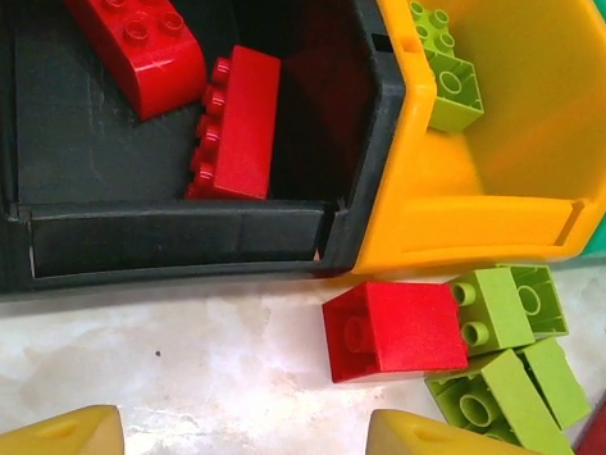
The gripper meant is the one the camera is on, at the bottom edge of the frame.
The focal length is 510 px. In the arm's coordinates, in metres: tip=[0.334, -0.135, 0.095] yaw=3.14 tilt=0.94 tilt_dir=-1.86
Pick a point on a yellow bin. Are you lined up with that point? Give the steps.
Yellow bin: at (522, 186)
Where the gripper would land if lowered straight down: (152, 452)
Offset right in the picture ≈ 0.161 m
Offset up in the picture ≈ 0.120 m
Picture right, in the arm's axes = (cos(yaw), sin(yaw)) = (cos(3.14), sin(3.14)) = (-1.000, 0.002)
Picture up, in the arm's axes = (-sin(yaw), cos(yaw)) = (-0.002, -1.000)
Move = offset right * picture right + offset up * picture up = 0.161 * (-1.000, 0.002) + 0.120 * (-0.002, -1.000) = (-0.161, -0.120) m
Goal = tip + move = (0.334, -0.135) + (-0.161, -0.120) = (0.173, -0.255) m
Length of the move = sqrt((-0.161)^2 + (-0.120)^2) = 0.201 m
Lined up (within 0.02 m)? 0.201 >= 0.02, so no
